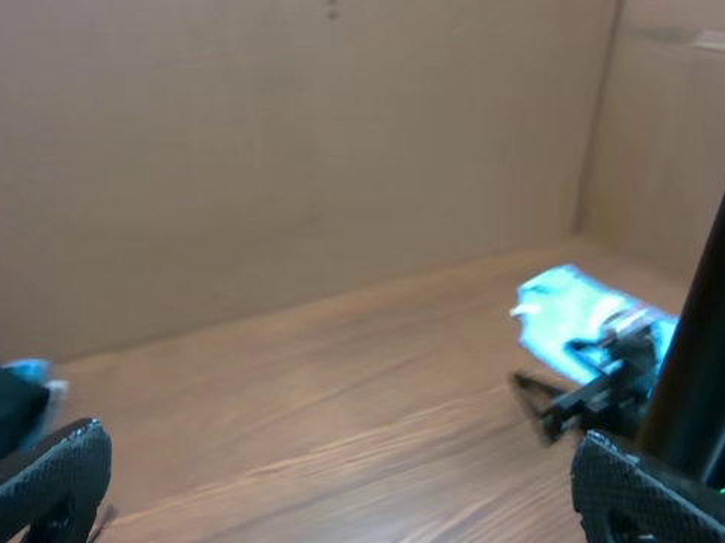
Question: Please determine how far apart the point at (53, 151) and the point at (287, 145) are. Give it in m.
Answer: 0.364

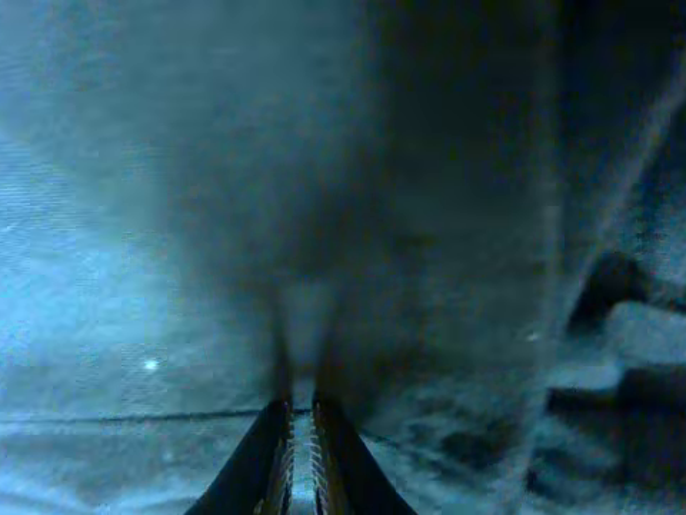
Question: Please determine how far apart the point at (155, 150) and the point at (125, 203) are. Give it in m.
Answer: 0.014

